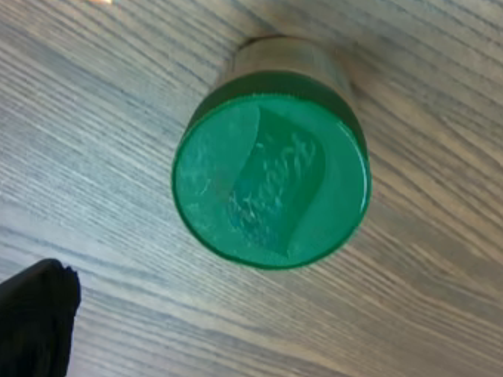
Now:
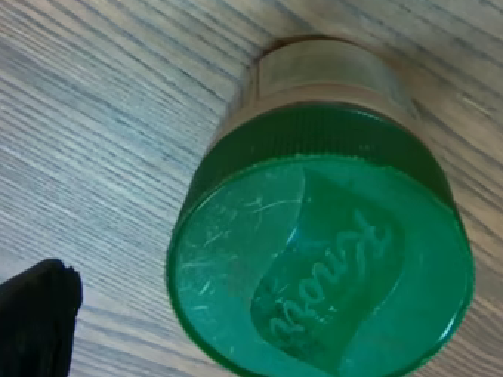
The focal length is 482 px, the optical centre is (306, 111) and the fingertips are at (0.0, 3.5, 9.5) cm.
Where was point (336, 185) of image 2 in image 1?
[279, 116]
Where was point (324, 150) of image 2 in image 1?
[270, 91]
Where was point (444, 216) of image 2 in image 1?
[347, 135]
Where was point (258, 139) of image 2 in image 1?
[230, 90]
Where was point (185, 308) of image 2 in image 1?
[183, 207]
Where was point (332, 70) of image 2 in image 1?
[284, 53]
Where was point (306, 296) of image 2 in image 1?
[263, 195]
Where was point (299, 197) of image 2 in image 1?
[256, 124]
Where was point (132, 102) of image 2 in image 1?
[139, 88]
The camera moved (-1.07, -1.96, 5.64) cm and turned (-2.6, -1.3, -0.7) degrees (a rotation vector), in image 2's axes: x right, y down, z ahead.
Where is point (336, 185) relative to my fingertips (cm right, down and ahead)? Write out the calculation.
In image 1: (279, 116)
Lens distortion: small
With the camera's turn undone = (279, 116) rotated by (2.6, 1.3, 0.7) degrees = (290, 94)
Disparity in y = 94 - 185 = -91 px
Pixels from centre = 94 - 111 = -17 px
Depth = (focal length * move down - pixels from centre * move ahead) / disparity = (482 * (-1.96) - (-17) * 5.64) / (-91) = (-944.72 - (-95.88)) / (-91) = -848.84 / (-91) = 9.3 cm
Right of the camera = (x - centre x) * depth / focal length = (336 - 306) * 9.3 / 482 = 0.6 cm
Down from the camera = (y - centre y) * depth / focal length = (185 - 111) * 9.3 / 482 = 1.4 cm
Offset = (right, down, depth) - fingertips = (0.6, 1.4, 9.3) - (0.0, 3.5, 9.5) = (0.6, -2.1, -0.2) cm
Would the fingertips close on that exact spot? no
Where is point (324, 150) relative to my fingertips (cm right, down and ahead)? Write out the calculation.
In image 1: (270, 91)
Lens distortion: small
With the camera's turn undone = (270, 91) rotated by (2.6, 1.3, 0.7) degrees = (281, 69)
Disparity in y = 69 - 150 = -81 px
Pixels from centre = 69 - 111 = -42 px
Depth = (focal length * move down - pixels from centre * move ahead) / disparity = (482 * (-1.96) - (-42) * 5.64) / (-81) = (-944.72 - (-236.88)) / (-81) = -707.84 / (-81) = 8.7 cm
Right of the camera = (x - centre x) * depth / focal length = (324 - 306) * 8.7 / 482 = 0.3 cm
Down from the camera = (y - centre y) * depth / focal length = (150 - 111) * 8.7 / 482 = 0.7 cm
Offset = (right, down, depth) - fingertips = (0.3, 0.7, 8.7) - (0.0, 3.5, 9.5) = (0.3, -2.8, -0.8) cm
Would the fingertips close on that exact spot? no
